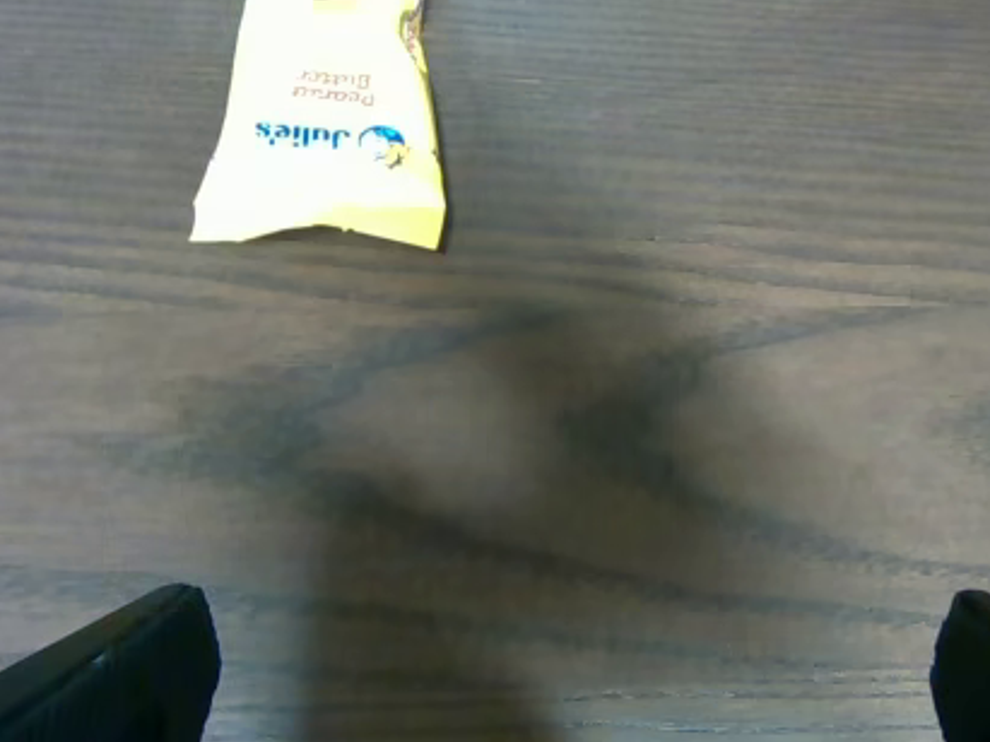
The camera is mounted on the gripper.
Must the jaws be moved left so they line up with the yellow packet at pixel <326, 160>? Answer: yes
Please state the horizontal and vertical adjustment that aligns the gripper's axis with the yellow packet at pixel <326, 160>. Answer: You'd move 0.064 m left and 0.027 m up.
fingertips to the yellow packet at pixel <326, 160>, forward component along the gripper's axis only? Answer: Roughly 0.137 m ahead of the tips.
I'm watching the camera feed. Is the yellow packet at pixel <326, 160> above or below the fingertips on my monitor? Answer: In the picture, the yellow packet at pixel <326, 160> is above the fingertips.
